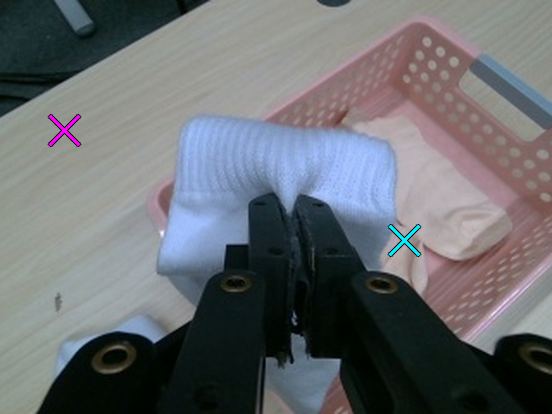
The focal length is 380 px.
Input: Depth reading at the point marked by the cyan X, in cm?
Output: 33.4 centimetres
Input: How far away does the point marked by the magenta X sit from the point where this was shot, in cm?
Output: 38.3 centimetres
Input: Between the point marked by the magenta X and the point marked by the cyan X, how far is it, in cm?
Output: 35.7 centimetres
